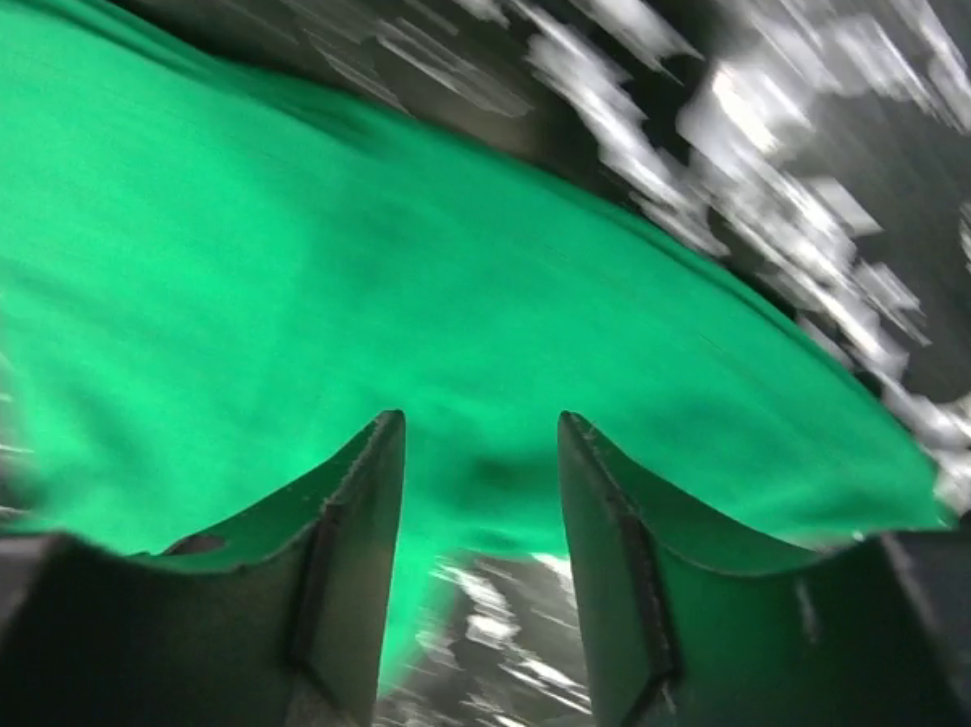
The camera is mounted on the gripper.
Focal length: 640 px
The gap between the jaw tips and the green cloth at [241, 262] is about 9.8 cm.
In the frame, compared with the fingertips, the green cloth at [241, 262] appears higher.
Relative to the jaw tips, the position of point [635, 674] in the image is lower.
